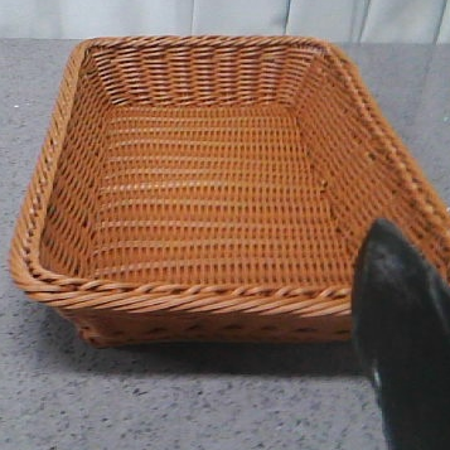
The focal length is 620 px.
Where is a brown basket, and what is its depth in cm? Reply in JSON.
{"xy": [223, 179], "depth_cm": 47.9}
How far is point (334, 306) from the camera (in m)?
0.29
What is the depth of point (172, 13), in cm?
74.1
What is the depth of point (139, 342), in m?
0.34
